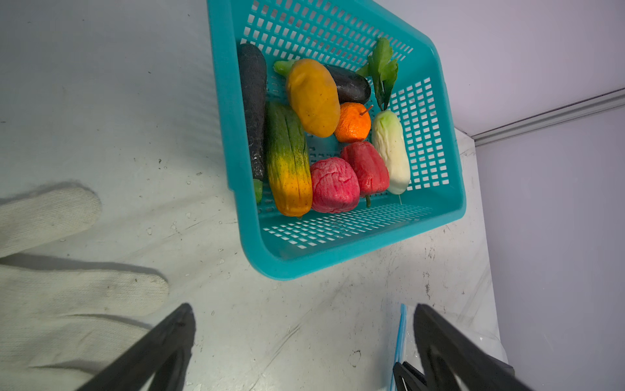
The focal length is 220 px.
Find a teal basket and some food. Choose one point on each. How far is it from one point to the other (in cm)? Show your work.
Teal basket: at (322, 30), depth: about 27.1 cm
Food: at (335, 181), depth: about 24.7 cm
Offset in the image plane: about 17.5 cm
Depth offset = 27.1 - 24.7 = 2.4 cm
Distance = sqrt(offset in the image plane^2 + depth offset^2) = sqrt(17.5^2 + 2.4^2) = 17.7 cm
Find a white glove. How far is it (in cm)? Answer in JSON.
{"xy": [59, 344], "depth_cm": 15.4}
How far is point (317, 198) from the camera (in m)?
0.252
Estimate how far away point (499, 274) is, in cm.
65.3
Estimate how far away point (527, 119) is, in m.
0.623
